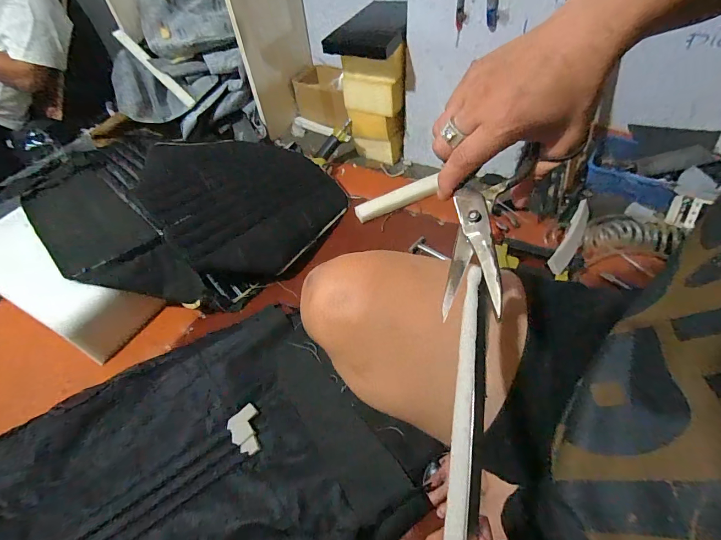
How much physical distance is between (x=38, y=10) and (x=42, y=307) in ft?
3.01

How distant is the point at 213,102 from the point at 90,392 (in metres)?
0.84

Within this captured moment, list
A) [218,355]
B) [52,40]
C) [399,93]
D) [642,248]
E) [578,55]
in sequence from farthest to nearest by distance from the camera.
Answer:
[52,40] > [399,93] > [642,248] > [218,355] > [578,55]

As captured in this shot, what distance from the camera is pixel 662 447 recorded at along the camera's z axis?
237 mm

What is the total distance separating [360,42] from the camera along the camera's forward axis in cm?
85.4

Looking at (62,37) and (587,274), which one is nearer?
(587,274)

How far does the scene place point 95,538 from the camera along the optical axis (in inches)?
21.67

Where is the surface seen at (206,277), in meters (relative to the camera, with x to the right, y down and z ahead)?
(-0.333, 0.016, 0.797)

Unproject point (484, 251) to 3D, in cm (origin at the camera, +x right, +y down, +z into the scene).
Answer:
(9.4, -1.4, 28.0)

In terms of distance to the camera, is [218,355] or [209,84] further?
[209,84]

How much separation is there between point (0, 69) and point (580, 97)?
4.983 ft

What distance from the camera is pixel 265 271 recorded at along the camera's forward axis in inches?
33.27

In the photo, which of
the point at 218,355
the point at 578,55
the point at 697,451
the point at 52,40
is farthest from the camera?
the point at 52,40

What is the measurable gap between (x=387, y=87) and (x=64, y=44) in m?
1.01

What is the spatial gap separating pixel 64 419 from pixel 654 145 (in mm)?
1419

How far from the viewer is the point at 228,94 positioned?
110.4 centimetres

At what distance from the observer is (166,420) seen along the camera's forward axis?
0.65 m

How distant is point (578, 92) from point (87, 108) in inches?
62.94

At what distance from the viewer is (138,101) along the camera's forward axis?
1138 mm

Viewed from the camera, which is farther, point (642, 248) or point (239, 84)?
point (239, 84)

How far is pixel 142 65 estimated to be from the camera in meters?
1.14

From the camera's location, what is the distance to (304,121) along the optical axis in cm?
121.7

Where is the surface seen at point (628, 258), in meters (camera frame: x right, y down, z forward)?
(0.570, -0.025, 0.785)
